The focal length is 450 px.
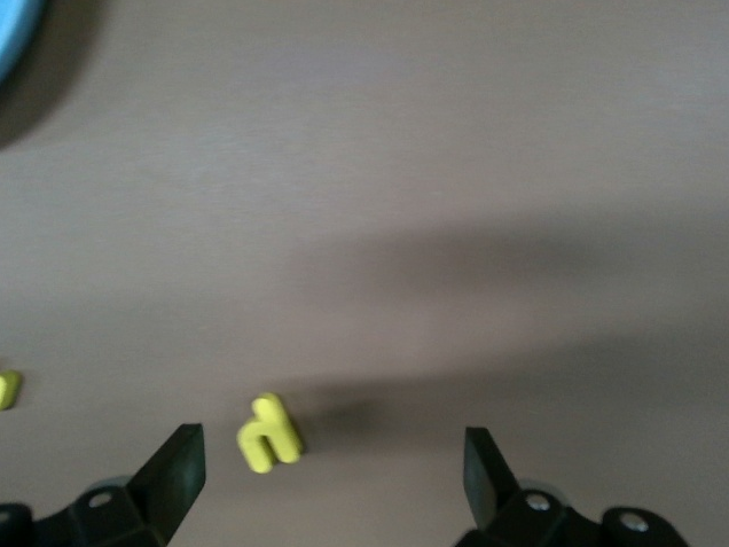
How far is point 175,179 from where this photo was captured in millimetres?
197

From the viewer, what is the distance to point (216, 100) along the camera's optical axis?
19.0 centimetres

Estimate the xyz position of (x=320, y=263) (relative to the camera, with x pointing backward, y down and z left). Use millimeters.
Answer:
(-196, -4, 19)

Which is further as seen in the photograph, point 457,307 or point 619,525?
point 457,307

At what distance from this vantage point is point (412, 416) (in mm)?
203

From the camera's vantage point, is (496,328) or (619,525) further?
(496,328)

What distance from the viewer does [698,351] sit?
0.19 meters

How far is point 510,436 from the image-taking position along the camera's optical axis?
20.0 cm

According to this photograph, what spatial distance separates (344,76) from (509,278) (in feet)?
0.36

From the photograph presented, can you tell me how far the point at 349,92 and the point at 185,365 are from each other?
0.14 m

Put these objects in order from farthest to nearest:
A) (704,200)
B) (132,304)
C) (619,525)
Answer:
(132,304)
(704,200)
(619,525)

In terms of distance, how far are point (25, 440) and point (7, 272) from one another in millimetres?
86

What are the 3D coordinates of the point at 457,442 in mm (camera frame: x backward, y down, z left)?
(-203, 78, -43)

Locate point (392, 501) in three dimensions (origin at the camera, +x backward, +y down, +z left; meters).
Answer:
(-0.210, 0.109, -0.013)

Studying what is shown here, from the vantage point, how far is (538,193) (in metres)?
0.18

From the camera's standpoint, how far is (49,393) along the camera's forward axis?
0.22m

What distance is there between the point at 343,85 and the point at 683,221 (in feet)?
0.50

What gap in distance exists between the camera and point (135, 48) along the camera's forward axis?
0.625 feet

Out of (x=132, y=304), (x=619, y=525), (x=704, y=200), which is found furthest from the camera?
(x=132, y=304)

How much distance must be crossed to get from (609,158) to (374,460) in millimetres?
168

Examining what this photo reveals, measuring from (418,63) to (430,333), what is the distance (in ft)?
0.37

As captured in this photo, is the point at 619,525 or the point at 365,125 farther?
the point at 365,125

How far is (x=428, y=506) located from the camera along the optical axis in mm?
209
